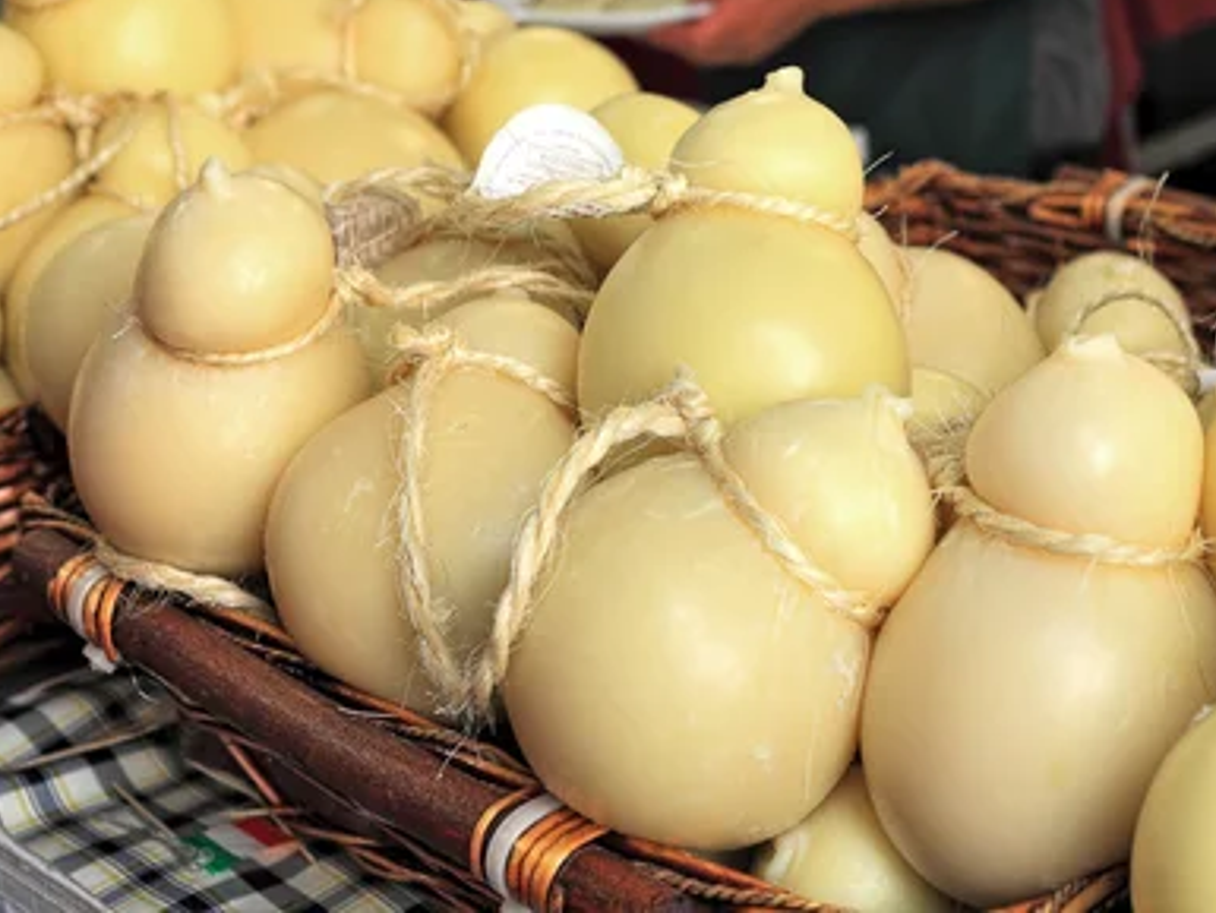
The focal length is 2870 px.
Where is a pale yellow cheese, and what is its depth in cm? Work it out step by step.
Pixel: (1047, 630)
Edge pixels: (971, 901), (1135, 358)
Span in pixels = √((1135 - 971)² + (901 - 358)²) = 567 px
Physical span ≈ 23.2 cm
Distance = focal length · physical span / span in pixels = 2870 · 23.2 / 567 = 117.4 cm
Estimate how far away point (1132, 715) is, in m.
1.17
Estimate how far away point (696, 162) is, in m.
1.33
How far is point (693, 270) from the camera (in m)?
1.30
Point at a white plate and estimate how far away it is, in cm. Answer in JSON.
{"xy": [608, 17], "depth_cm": 226.0}
